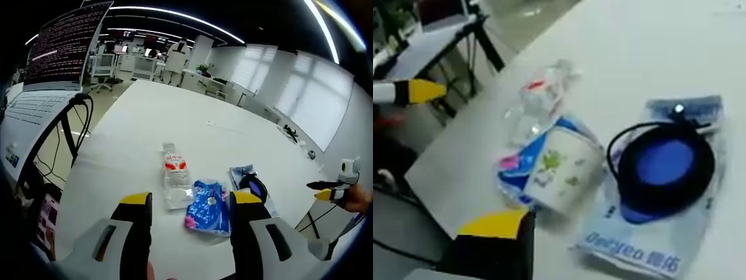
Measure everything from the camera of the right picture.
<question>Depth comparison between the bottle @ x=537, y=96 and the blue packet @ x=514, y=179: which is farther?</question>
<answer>The bottle, I'd say.</answer>
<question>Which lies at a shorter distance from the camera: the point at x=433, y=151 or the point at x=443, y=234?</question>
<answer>It's the point at x=443, y=234.</answer>
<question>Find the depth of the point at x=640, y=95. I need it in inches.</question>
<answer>I'd say 16.0 in.</answer>
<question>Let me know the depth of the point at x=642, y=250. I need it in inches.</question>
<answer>That's 9.5 in.</answer>
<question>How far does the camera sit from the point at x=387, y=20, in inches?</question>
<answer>It's roughly 51.0 in from the lens.</answer>
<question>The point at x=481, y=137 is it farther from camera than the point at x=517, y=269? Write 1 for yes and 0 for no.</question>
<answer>1</answer>
